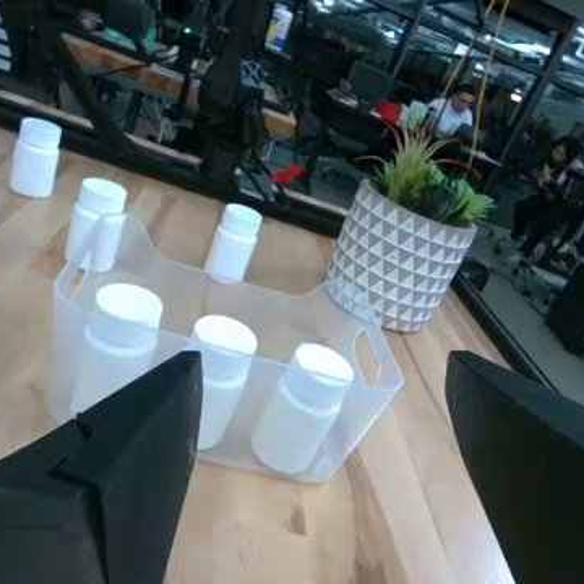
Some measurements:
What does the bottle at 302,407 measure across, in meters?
Roughly 0.038 m.

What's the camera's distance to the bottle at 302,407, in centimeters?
Roughly 28.9 cm.

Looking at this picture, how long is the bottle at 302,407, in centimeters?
Roughly 7.8 cm.

